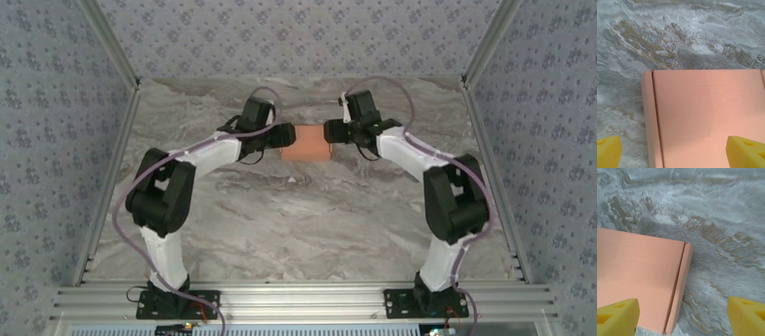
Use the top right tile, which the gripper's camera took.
left or right from the fingertips to the box @ (711, 123) ... right
forward gap from the fingertips along the gripper's axis to the box @ (711, 123) ... 4.7 centimeters
